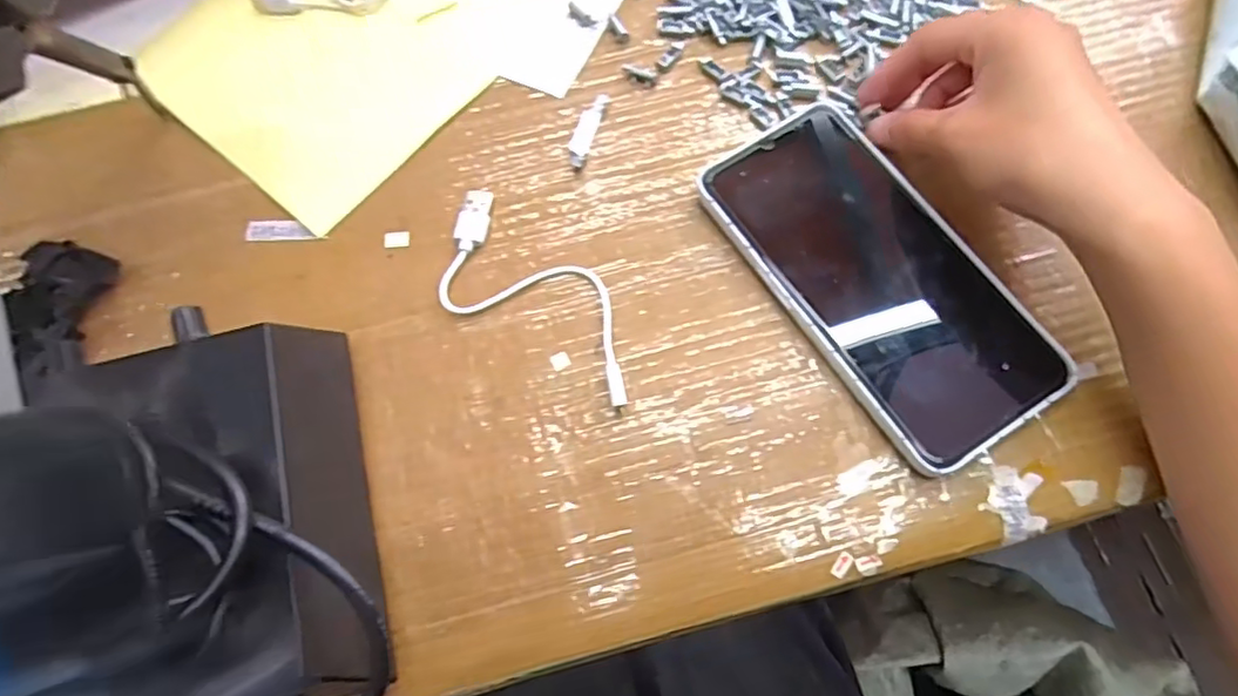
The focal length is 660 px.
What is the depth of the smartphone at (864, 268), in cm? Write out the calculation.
Opposite edges: (765, 133), (1012, 433)
True span across the line of sight ~ 16.6 cm
Apparent span = sqrt((1012 - 765)**2 + (433 - 133)**2) = 389 px
Depth = focal length * true span / apparent span = 660 * 16.6 / 389 = 28.2 cm
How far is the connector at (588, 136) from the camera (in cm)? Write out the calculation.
Opposite edges: (604, 94), (573, 171)
True span across the line of sight ~ 4.0 cm
Apparent span = sqrt((604 - 573)**2 + (171 - 94)**2) = 83 px
Depth = focal length * true span / apparent span = 660 * 4.0 / 83 = 31.8 cm
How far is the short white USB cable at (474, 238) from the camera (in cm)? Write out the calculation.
Opposite edges: (438, 286), (627, 397)
True span across the line of sight ~ 9.6 cm
Apparent span = sqrt((627 - 438)**2 + (397 - 286)**2) = 219 px
Depth = focal length * true span / apparent span = 660 * 9.6 / 219 = 28.9 cm
